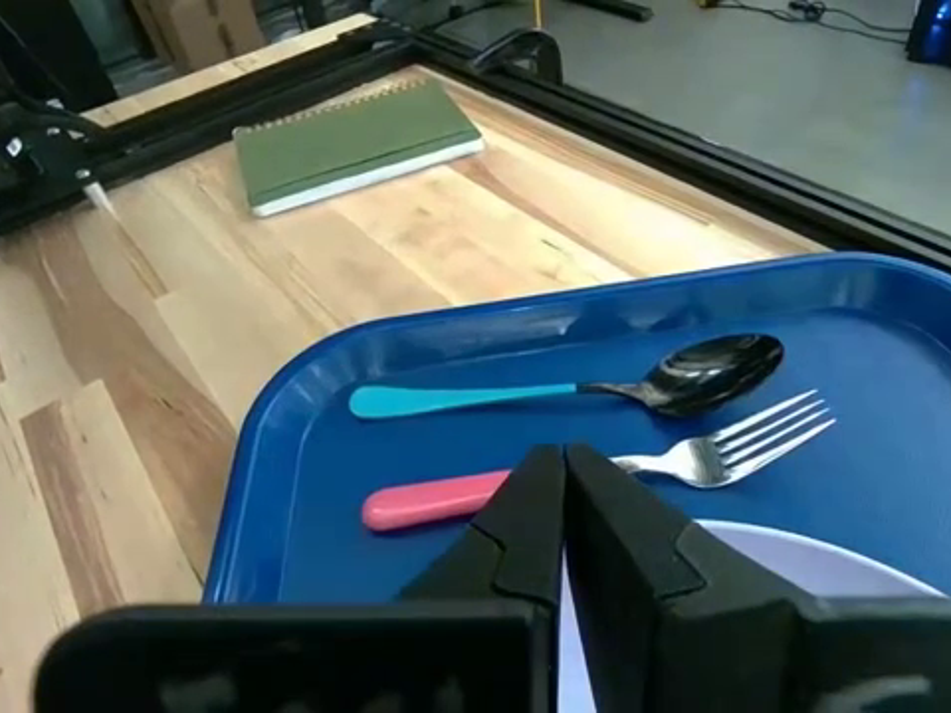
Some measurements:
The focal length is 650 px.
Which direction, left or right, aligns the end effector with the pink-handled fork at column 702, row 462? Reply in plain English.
In this image, the pink-handled fork at column 702, row 462 sits on the gripper's right.
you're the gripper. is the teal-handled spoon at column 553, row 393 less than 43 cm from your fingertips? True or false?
true
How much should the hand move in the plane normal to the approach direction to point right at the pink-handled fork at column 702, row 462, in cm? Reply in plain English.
To center the pink-handled fork at column 702, row 462 on the tool axis, the gripper moves 7.3 cm right and 8.3 cm down.
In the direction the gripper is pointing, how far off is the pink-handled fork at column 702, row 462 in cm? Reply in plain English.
The forward offset of the pink-handled fork at column 702, row 462 from the gripper's fingertips along the gripper's pointing direction is 14.6 cm.
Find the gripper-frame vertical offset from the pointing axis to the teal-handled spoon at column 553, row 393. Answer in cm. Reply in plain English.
The TCP, moving up or down in the end effector's frame to center on the teal-handled spoon at column 553, row 393, needs to go 6.9 cm down.
